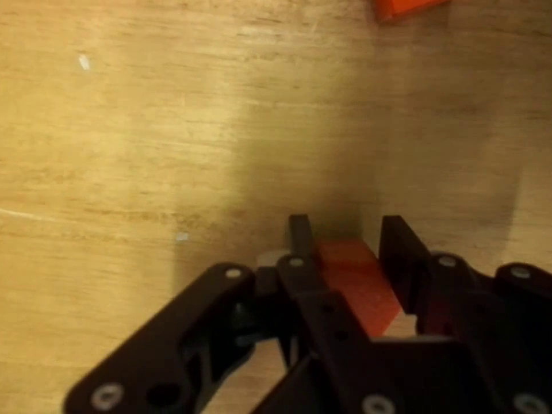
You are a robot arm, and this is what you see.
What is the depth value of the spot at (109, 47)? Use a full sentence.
The distance from the camera to the spot at (109, 47) comes out to 15.9 cm.

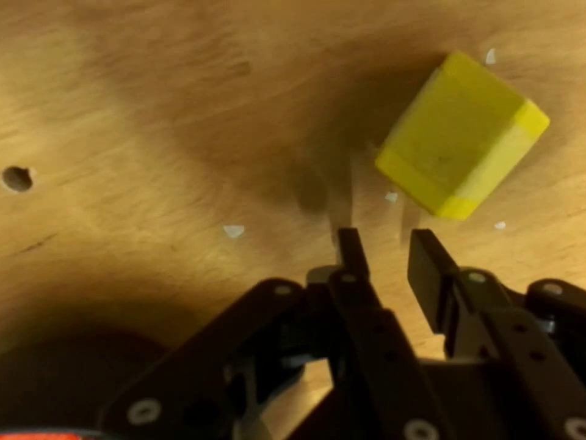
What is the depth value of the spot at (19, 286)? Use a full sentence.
The distance from the camera to the spot at (19, 286) comes out to 18.3 cm.

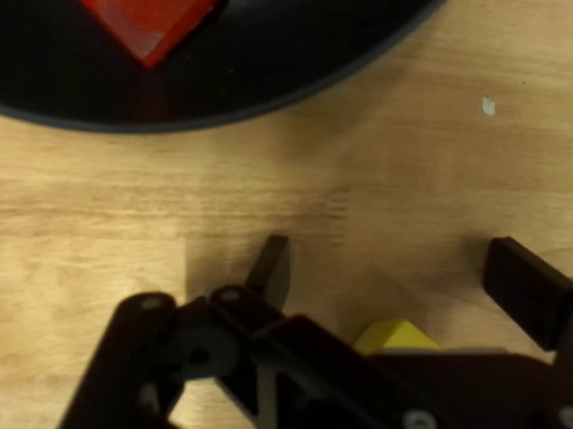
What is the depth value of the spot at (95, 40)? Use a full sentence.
The distance from the camera to the spot at (95, 40) comes out to 13.8 cm.

